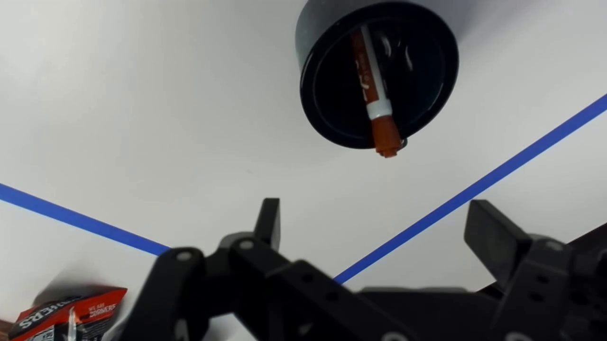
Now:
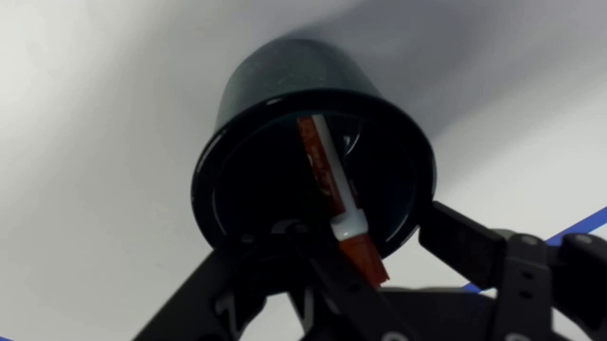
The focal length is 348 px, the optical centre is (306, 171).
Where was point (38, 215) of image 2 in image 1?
[164, 134]
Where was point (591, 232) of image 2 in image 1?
[595, 118]
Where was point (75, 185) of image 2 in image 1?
[189, 109]
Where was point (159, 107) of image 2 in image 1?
[248, 41]
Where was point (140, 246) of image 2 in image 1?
[234, 155]
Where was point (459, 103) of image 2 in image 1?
[475, 13]
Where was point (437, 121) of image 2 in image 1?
[457, 30]
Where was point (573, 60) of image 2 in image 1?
out of view
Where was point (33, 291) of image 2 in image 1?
[160, 196]
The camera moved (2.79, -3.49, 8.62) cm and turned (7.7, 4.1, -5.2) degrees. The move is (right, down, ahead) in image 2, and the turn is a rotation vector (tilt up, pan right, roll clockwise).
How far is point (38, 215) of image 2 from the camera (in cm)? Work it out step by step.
Same point in image 1: (164, 134)
Lens distortion: small
With the camera's turn undone = (164, 134) rotated by (-7.7, -4.1, 5.2) degrees = (137, 166)
Disparity in x = 137 − 38 = 99 px
Pixels from centre = 137 − 306 = -169 px
Depth = (focal length × move right − pixels from centre × move ahead) / disparity = (348 × 2.79 − (-169) × 8.62) / 99 = (970.92 − (-1456.78)) / 99 = 2427.7 / 99 = 24.5 cm
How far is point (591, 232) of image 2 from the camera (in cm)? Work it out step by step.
Same point in image 1: (595, 118)
Lens distortion: small
With the camera's turn undone = (595, 118) rotated by (-7.7, -4.1, 5.2) degrees = (555, 190)
Disparity in y = 190 − 232 = -42 px
Pixels from centre = 190 − 171 = 19 px
Depth = (focal length × move down − pixels from centre × move ahead) / disparity = (348 × (-3.49) − 19 × 8.62) / (-42) = (-1214.52 − 163.78) / (-42) = -1378.3 / (-42) = 32.8 cm
